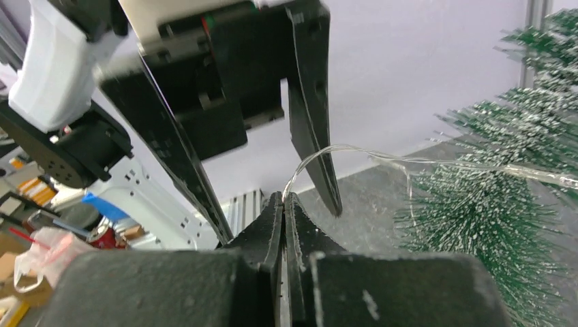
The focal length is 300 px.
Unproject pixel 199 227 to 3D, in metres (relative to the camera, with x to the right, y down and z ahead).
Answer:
(-0.139, 0.098, 0.462)

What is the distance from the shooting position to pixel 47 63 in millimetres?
277

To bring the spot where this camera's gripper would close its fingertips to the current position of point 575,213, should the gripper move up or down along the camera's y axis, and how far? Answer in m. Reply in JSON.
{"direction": "down", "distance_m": 0.060}

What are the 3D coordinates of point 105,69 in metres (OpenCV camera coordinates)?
(-0.079, -0.042, 0.127)

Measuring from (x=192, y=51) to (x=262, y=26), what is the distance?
0.038 meters

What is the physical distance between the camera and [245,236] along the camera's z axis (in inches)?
3.49

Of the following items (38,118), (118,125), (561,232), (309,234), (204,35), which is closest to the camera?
(309,234)

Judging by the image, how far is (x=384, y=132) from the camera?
0.757 m

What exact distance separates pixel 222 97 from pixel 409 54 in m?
0.604

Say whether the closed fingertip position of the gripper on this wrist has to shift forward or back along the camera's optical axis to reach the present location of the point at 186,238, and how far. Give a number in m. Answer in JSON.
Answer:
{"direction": "forward", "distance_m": 0.286}

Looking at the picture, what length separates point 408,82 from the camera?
2.262ft

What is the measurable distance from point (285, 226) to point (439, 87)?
733 mm

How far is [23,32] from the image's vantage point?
54.7cm

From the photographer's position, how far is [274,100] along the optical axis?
212 mm

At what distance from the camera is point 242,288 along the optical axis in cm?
4.0

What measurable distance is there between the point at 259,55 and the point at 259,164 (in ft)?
2.040

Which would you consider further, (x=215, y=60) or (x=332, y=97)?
(x=332, y=97)

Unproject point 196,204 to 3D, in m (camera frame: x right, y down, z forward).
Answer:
(-0.050, 0.022, 0.162)

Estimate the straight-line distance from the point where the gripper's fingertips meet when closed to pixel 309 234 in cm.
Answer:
5.9

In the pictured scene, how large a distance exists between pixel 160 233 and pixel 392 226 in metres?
0.412

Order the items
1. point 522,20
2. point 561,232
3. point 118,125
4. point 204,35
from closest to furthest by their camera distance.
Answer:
point 204,35, point 118,125, point 561,232, point 522,20

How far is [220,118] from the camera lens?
18.8 cm

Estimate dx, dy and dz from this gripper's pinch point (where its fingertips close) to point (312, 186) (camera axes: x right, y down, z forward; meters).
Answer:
(0.065, 0.038, 0.606)

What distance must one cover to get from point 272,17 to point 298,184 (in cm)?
65.0

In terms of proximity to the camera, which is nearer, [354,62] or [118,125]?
[118,125]

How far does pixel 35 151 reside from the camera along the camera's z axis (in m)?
0.350

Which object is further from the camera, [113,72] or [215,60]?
[215,60]
